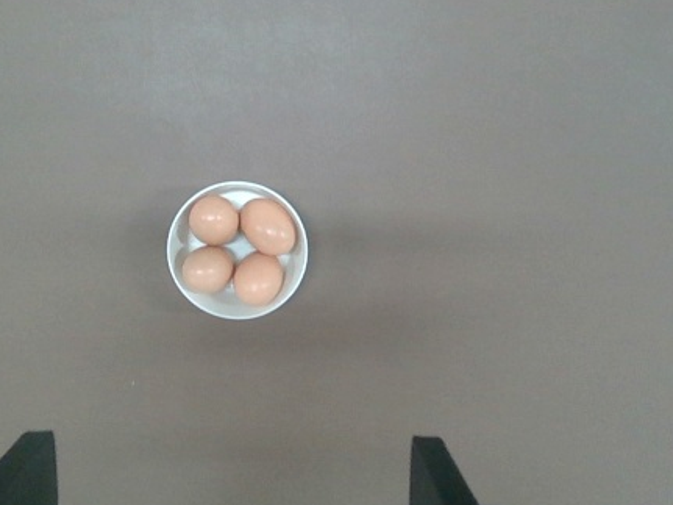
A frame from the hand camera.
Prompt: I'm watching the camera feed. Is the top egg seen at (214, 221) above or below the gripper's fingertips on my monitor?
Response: The top egg seen at (214, 221) appears above the gripper's fingertips in the photo.

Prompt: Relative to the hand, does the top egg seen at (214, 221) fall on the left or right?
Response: I'd say left.

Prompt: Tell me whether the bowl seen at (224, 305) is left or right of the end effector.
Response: For the bowl seen at (224, 305), it's left.

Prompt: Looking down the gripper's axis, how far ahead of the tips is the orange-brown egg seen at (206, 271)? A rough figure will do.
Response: The orange-brown egg seen at (206, 271): 35 centimeters.

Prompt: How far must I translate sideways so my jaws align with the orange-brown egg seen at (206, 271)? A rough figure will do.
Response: From here, 5 centimeters to the left.

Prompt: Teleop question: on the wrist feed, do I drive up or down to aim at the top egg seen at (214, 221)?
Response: Go up to aim at the top egg seen at (214, 221).

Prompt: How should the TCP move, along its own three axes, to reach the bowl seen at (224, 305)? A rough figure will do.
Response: The TCP reaches the bowl seen at (224, 305) after a tool-frame translation of 3 centimeters to the left, 5 centimeters down and 36 centimeters forward.

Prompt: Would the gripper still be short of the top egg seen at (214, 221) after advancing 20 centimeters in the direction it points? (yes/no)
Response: yes

